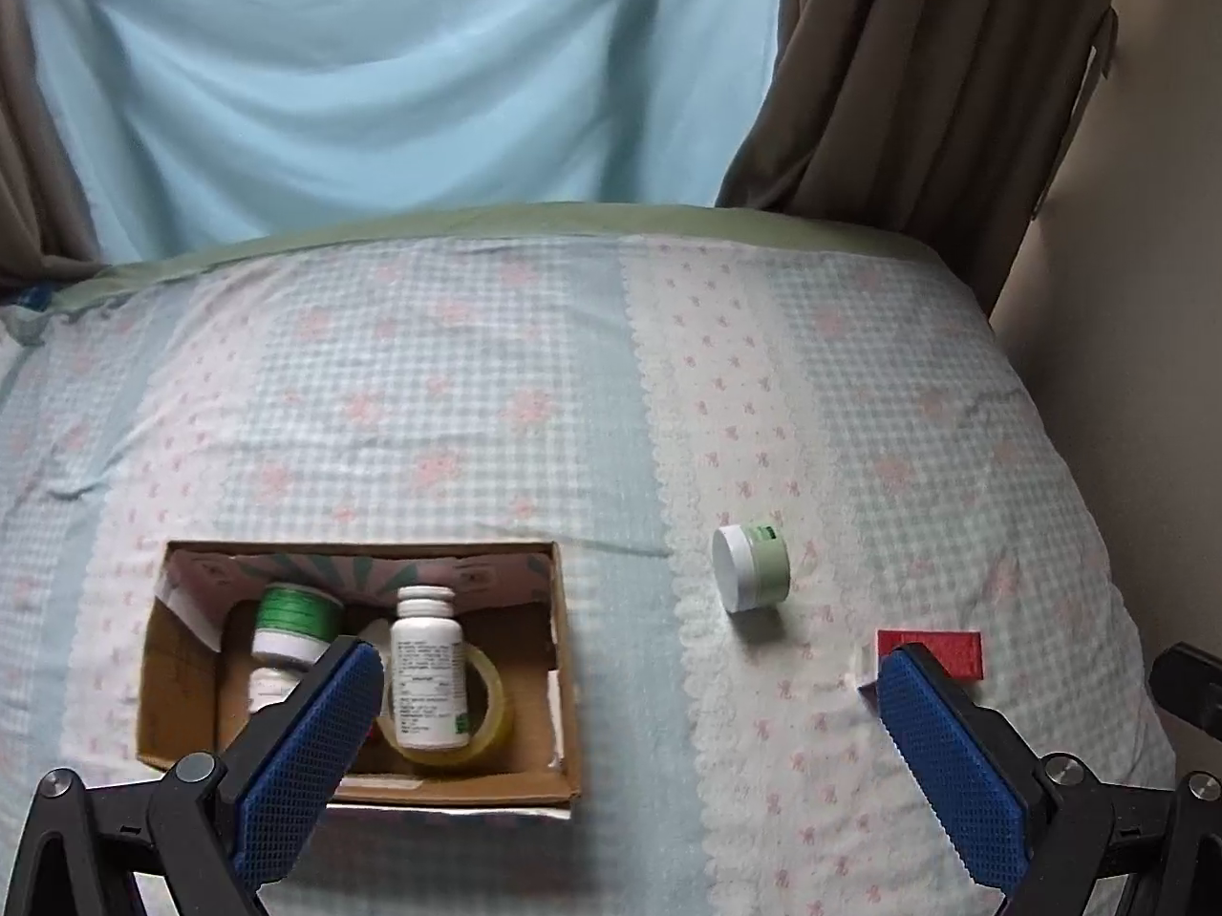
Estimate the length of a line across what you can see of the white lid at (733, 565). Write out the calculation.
Real span ≈ 6.4 cm
Opposite edges: (725, 527), (743, 610)
Span in the image = sqrt((743 - 725)^2 + (610 - 527)^2) = 85 px
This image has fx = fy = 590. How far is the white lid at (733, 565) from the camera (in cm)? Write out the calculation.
Depth = focal length * real span / span in the image = 590 * 6.4 / 85 = 44.4 cm
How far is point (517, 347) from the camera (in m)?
0.592
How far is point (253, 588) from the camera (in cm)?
40.4
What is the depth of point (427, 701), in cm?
33.1
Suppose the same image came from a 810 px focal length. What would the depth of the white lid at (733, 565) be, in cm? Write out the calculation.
Depth = focal length * real span / span in the image = 810 * 6.4 / 85 = 61.0 cm
